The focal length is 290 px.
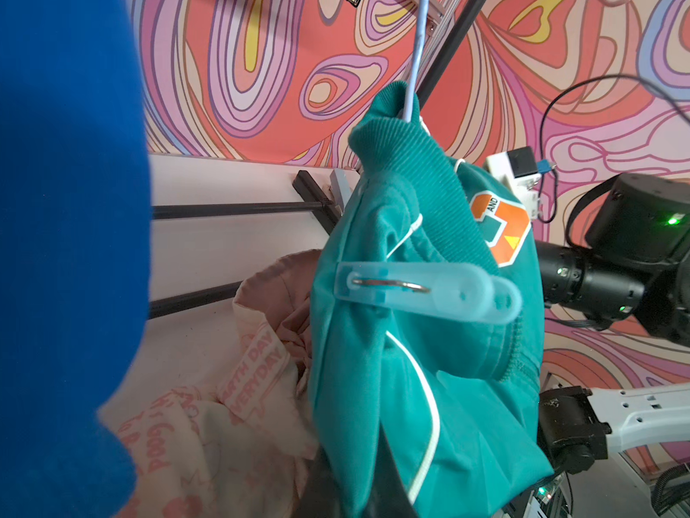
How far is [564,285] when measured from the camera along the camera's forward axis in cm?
26.8

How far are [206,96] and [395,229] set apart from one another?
63.1 cm

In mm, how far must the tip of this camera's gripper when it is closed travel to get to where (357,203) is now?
71

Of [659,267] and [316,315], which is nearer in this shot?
[316,315]

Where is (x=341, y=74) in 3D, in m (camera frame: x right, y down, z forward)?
(-0.008, -0.439, 0.729)

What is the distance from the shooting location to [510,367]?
0.152 metres

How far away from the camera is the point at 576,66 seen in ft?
1.935

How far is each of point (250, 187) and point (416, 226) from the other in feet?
1.878

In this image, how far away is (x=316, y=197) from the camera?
0.678 metres

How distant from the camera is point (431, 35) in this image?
0.772 m

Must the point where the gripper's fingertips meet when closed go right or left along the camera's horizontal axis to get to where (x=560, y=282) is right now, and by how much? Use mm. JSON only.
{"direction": "right", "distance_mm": 200}

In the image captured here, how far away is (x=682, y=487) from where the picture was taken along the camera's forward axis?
0.552 metres

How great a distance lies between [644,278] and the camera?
0.817ft

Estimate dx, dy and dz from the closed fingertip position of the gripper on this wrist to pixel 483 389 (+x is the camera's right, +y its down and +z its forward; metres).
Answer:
(0.074, 0.017, 0.062)

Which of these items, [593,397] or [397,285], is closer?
[397,285]

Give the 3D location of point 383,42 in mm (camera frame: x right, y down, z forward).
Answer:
(100, -522, 738)

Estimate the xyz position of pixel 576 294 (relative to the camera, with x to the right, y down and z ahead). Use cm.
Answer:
(21.6, 3.1, 26.7)

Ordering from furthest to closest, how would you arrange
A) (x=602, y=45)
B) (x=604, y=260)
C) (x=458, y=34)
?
(x=602, y=45)
(x=458, y=34)
(x=604, y=260)

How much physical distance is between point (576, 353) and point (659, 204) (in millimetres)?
585

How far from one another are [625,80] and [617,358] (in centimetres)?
52.5

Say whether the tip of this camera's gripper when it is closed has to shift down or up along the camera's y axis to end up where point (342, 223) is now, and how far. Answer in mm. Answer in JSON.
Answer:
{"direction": "up", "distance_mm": 61}

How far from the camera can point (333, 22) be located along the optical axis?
62.8 cm

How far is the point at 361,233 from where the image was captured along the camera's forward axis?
0.339 ft

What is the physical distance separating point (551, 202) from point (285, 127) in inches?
25.86

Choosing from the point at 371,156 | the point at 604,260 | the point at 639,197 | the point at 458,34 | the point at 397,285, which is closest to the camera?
the point at 397,285

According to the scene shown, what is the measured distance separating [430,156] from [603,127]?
2.281 ft
